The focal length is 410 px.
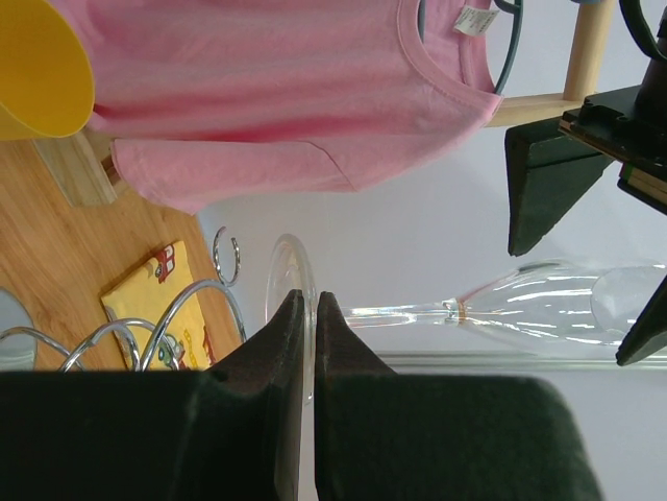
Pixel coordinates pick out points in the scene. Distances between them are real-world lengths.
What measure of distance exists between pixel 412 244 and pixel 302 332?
26.60 inches

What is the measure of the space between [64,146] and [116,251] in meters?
0.16

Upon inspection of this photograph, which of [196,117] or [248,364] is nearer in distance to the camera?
[248,364]

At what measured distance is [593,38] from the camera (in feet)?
1.26

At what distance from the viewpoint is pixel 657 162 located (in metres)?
0.16

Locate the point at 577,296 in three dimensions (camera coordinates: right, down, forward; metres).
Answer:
(0.122, 0.024, 0.198)

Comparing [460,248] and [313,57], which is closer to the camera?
[313,57]

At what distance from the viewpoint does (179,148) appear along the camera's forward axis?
344mm

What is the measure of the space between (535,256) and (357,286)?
1.110 feet

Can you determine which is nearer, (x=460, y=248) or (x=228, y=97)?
(x=228, y=97)

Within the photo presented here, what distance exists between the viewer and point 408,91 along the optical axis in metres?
0.36

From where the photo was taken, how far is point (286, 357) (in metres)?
0.09

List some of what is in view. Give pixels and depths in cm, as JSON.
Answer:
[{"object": "pink shirt", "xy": [281, 94], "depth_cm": 38.7}]

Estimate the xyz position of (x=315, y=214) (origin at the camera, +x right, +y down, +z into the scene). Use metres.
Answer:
(-0.028, -0.061, 0.747)

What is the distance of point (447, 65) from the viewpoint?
0.38 meters

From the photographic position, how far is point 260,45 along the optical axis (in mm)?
415

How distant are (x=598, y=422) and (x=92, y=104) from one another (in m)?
1.02

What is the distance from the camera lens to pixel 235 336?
884mm
